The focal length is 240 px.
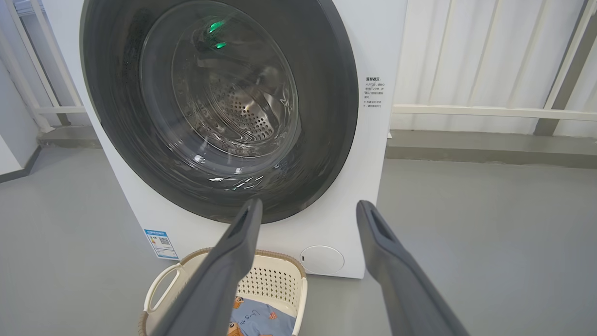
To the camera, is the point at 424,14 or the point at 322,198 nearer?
the point at 322,198

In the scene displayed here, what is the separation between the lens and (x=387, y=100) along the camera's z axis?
0.361 meters

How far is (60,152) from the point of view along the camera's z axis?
1.292 meters

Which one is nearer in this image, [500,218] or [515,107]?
[500,218]

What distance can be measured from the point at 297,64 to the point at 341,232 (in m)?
0.340

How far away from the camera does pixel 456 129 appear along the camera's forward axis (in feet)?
3.871

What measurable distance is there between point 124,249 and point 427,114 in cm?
133.6

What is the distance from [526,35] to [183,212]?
137.3cm

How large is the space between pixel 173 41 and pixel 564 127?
5.255 feet

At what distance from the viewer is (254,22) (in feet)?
1.132

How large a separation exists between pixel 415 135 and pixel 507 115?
39.4 centimetres

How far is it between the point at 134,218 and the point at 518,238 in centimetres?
120.5

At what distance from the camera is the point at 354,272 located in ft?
1.853

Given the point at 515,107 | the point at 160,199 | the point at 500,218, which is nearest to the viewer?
the point at 160,199

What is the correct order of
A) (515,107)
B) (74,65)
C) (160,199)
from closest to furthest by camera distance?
(74,65)
(160,199)
(515,107)

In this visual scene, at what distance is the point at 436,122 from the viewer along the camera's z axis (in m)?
1.185

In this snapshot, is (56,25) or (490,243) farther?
(490,243)

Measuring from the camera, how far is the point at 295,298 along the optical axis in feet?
1.695

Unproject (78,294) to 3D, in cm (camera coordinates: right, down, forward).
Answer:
(-55.0, 31.7, 58.3)

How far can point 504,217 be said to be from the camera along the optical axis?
0.749 m

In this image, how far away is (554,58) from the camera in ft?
3.037

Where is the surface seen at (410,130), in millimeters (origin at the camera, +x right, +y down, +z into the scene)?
(565, -189, 1215)

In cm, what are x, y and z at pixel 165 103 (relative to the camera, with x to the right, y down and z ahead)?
(-25.1, -12.1, 45.1)
